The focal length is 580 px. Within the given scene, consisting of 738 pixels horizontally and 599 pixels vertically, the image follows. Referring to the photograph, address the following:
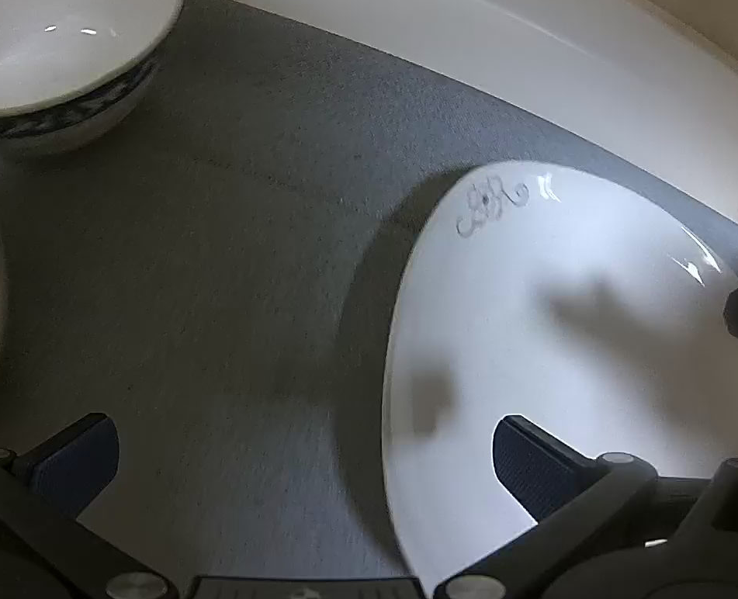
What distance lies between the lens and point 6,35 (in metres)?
0.204

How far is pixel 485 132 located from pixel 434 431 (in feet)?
0.515

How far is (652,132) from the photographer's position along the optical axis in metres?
0.351

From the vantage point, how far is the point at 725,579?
5.7 centimetres

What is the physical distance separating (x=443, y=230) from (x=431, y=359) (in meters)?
0.051

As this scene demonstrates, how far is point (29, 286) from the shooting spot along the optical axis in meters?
0.191

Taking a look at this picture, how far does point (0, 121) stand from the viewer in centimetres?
16.2

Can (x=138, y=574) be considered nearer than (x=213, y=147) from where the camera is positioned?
Yes

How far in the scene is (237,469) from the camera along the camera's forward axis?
0.185m

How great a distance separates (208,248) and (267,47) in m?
0.117

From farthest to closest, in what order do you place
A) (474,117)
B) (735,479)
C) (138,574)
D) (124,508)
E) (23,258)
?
(474,117) → (23,258) → (124,508) → (735,479) → (138,574)

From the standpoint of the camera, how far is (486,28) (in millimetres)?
346

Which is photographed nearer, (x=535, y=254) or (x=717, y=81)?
(x=535, y=254)

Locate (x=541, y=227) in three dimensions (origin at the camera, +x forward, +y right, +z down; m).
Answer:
(0.255, 0.078, -0.032)

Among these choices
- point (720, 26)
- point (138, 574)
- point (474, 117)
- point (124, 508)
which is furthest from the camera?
point (720, 26)

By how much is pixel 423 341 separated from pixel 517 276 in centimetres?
6.3

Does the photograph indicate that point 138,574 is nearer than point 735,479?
Yes

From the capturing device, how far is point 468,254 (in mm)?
234

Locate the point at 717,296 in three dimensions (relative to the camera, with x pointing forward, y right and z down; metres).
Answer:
(0.265, 0.183, 0.000)

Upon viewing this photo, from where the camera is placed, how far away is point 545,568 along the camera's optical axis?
67 mm

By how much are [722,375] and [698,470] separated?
0.052 m

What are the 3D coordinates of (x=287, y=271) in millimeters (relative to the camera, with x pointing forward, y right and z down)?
(223, -31, -11)

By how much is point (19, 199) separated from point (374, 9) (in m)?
0.231
